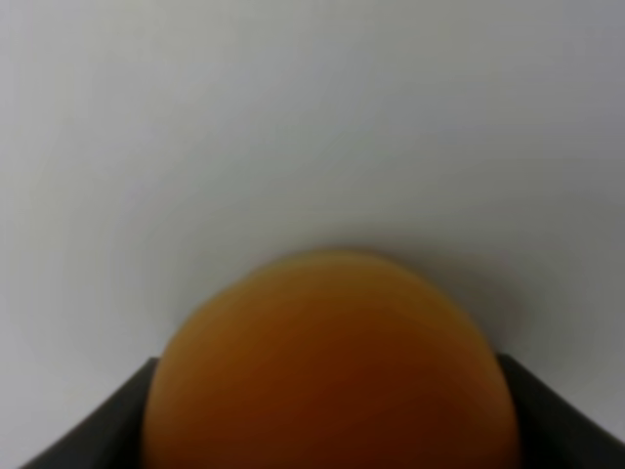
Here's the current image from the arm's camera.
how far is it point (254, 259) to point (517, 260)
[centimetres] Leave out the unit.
5.0
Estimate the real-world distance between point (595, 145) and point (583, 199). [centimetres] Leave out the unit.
1.0
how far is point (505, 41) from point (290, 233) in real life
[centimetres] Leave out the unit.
4.9
